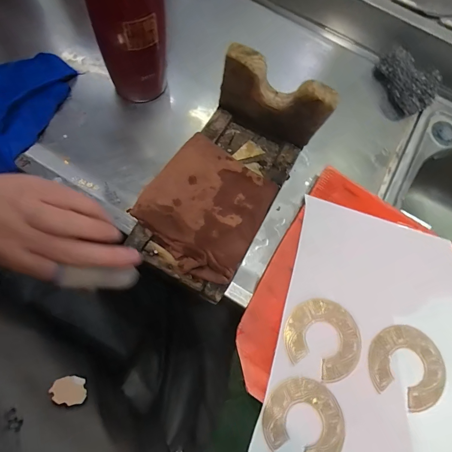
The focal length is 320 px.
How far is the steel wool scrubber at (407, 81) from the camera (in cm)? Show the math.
Edge pixels: (390, 51), (426, 107)
Physical size ≈ 9.5 cm
Apparent size = √((426 - 390)² + (107 - 51)²) = 67 px
Distance from the camera = focal length · physical size / apparent size = 320 · 9.5 / 67 = 45.4 cm
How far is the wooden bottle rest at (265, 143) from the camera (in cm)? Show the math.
Edge pixels: (315, 80), (190, 289)
Physical size ≈ 25.4 cm
Apparent size = √((315 - 190)² + (289 - 80)²) = 244 px
Distance from the camera = focal length · physical size / apparent size = 320 · 25.4 / 244 = 33.3 cm
